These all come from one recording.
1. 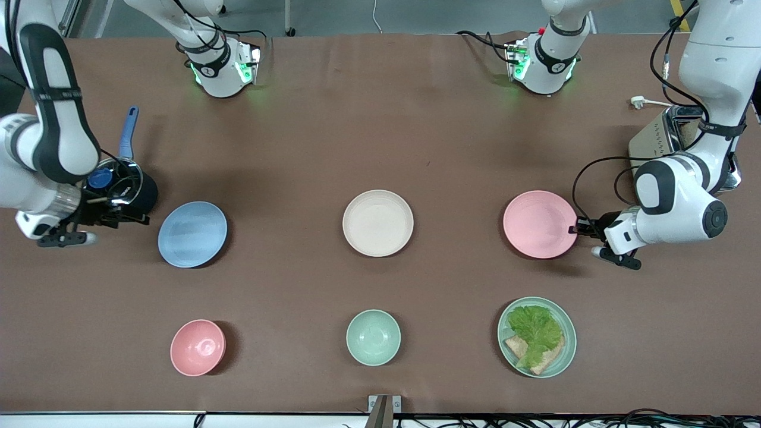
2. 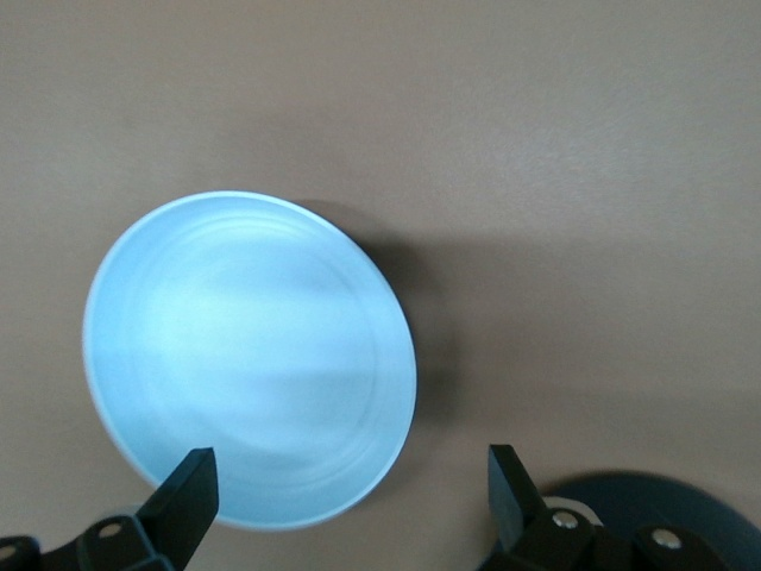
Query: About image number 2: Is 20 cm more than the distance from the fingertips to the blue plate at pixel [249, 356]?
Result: yep
